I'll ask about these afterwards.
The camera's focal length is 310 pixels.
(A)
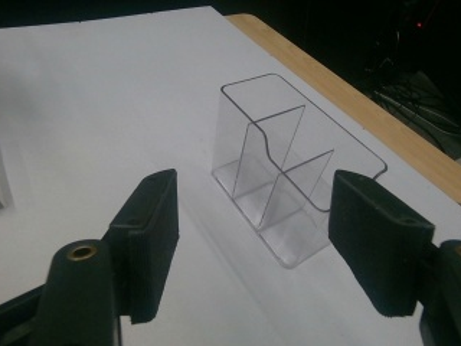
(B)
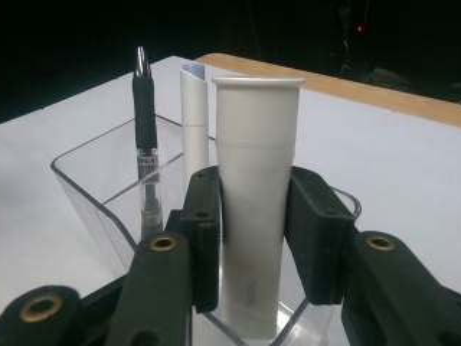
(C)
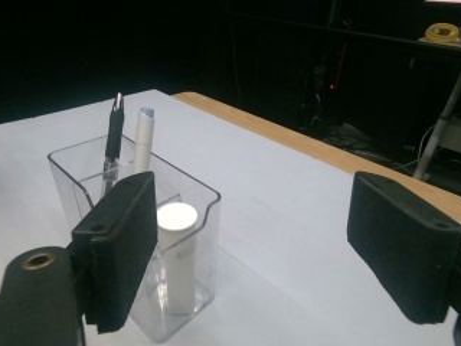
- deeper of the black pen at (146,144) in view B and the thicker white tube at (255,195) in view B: The black pen
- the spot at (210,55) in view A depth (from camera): 0.494 meters
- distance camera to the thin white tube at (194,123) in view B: 0.143 meters
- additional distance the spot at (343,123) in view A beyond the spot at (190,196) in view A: 0.120 meters
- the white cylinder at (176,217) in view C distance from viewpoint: 0.197 meters
